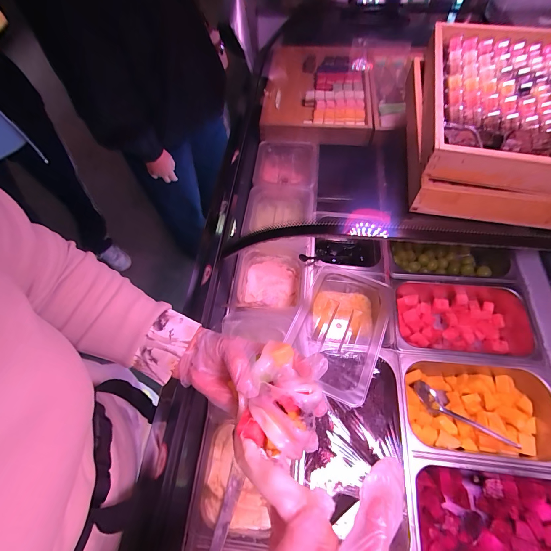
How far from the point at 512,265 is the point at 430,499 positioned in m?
0.49

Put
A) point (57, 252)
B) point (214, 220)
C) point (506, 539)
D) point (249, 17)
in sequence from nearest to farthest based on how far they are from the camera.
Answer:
point (57, 252) < point (506, 539) < point (249, 17) < point (214, 220)

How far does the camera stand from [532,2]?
3.072 feet

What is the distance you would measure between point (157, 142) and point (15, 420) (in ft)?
2.85

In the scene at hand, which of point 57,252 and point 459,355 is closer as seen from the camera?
point 57,252

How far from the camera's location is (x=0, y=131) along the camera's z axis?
917 mm

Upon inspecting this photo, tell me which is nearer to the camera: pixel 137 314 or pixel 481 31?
pixel 137 314

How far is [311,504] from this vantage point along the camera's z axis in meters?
0.23

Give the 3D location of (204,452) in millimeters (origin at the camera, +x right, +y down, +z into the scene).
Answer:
(-118, 292, 497)

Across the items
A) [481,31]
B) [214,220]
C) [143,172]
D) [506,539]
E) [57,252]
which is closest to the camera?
[57,252]

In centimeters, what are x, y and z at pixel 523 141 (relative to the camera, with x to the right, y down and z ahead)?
(36.9, -20.0, 44.9)

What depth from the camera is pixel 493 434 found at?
1.670 feet

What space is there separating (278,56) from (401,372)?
107.5 cm

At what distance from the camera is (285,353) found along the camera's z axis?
314 mm

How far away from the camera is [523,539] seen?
0.46 m

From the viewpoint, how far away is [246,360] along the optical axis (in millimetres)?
312

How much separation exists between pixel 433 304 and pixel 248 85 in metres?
0.94

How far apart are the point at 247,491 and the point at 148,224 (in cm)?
151.5

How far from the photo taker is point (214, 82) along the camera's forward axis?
916 mm

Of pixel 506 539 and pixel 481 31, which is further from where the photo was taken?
pixel 481 31

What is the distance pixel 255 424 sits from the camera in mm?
289

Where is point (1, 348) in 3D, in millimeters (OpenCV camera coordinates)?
(-190, 51, 210)

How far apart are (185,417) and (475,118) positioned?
699 millimetres
